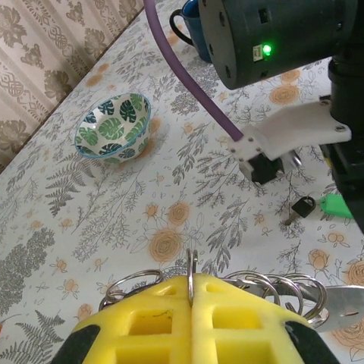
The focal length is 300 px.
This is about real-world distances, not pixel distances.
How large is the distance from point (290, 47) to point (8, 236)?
465 millimetres

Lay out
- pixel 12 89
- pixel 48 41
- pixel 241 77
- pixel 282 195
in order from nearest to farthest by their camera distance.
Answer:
pixel 241 77 → pixel 282 195 → pixel 12 89 → pixel 48 41

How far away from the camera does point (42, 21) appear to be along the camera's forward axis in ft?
1.877

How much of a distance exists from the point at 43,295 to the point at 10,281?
0.067 metres

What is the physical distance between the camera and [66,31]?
615 millimetres

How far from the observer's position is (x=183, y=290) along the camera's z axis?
0.261ft

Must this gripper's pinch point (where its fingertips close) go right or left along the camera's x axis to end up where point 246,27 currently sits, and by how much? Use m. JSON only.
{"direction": "right", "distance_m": 0.024}

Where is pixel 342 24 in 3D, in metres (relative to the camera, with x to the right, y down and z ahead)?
(0.075, -0.073, 0.134)

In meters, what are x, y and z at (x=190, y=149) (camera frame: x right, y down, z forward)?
(0.011, -0.046, 0.413)

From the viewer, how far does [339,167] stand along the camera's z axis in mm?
189

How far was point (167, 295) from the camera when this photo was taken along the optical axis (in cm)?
7.8

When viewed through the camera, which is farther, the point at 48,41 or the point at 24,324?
the point at 48,41

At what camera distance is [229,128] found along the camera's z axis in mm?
191

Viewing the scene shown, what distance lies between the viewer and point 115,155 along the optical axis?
1.284 feet

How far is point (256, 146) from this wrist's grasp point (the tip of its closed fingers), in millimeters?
126

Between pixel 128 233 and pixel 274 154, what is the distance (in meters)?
0.229

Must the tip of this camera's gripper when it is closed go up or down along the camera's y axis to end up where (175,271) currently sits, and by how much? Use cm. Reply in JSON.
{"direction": "down", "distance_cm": 6.1}

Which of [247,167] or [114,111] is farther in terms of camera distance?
[114,111]

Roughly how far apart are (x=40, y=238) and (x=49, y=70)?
1.200ft

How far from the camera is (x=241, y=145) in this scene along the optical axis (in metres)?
0.197

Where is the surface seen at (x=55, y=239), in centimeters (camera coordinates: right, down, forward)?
(-17.4, 8.0, 40.8)

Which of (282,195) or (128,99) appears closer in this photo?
(282,195)

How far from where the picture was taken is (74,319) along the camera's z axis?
12.94 inches

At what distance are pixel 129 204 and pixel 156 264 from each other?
99mm

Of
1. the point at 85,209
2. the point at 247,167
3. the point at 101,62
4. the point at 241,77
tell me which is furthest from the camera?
the point at 101,62

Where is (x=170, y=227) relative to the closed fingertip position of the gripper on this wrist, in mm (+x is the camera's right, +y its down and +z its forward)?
(-16, 20, 257)
